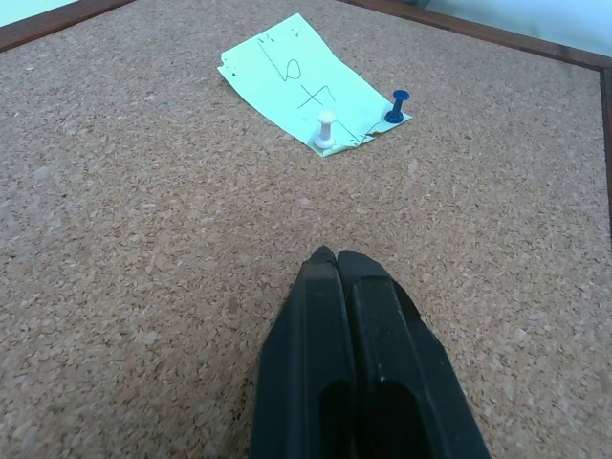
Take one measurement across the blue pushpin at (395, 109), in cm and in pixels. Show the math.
True size ≈ 1.4 cm
Opposite edges: (392, 122), (402, 90)
Size in pixels = √((402 − 392)² + (122 − 90)²) = 34 px
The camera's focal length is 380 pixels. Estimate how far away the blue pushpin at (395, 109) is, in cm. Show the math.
Depth = focal length × true size ÷ size in pixels = 380 × 1.4 ÷ 34 = 15.6 cm
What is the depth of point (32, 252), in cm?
10.2
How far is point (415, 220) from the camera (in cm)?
12.3
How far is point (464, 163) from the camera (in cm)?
14.5
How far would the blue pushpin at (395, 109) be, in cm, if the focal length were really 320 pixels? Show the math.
Depth = focal length × true size ÷ size in pixels = 320 × 1.4 ÷ 34 = 13.2 cm
